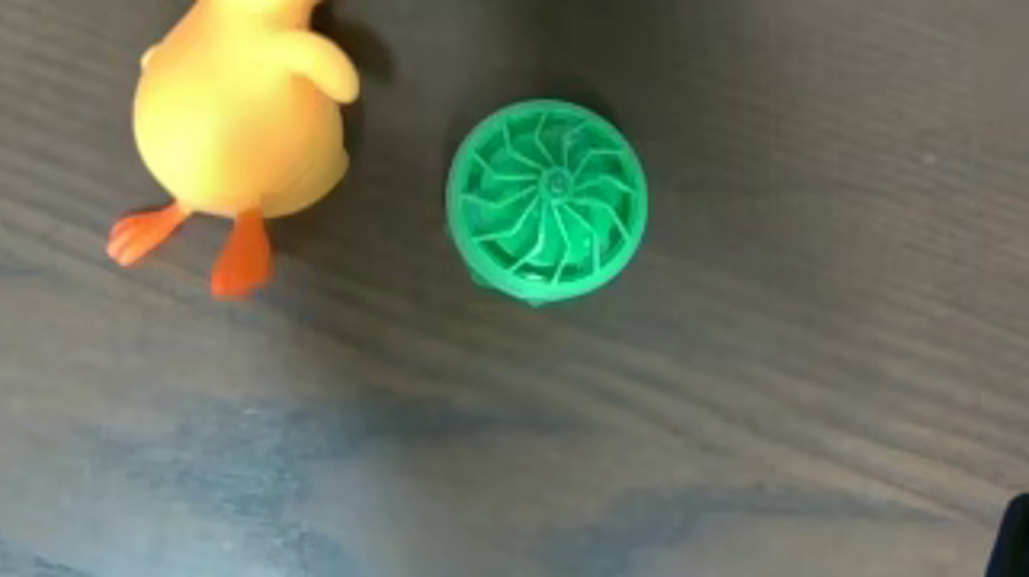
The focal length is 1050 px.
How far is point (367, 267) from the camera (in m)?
0.283
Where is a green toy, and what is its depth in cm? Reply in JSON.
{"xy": [543, 181], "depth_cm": 26.2}
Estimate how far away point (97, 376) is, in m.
0.269
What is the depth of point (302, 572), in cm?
26.4
